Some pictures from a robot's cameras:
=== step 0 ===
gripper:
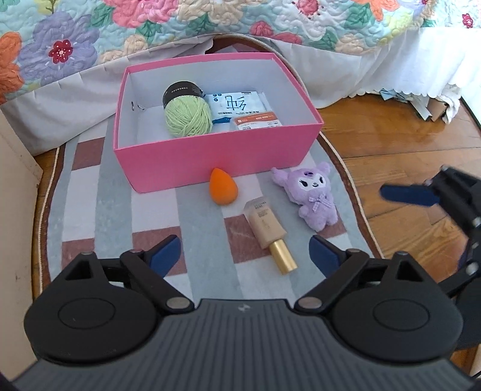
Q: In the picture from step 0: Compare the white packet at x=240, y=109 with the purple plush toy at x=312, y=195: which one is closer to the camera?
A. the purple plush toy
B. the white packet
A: A
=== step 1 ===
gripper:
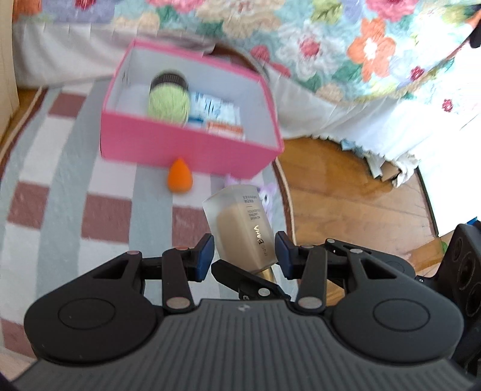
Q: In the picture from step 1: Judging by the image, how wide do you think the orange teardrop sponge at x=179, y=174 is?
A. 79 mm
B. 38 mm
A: B
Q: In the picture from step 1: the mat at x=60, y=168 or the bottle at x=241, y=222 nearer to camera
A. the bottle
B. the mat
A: A
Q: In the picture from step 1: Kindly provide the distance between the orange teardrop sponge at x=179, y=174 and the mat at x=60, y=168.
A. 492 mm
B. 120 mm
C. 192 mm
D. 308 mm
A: C
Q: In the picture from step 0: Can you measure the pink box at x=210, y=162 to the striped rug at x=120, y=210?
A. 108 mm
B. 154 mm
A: B
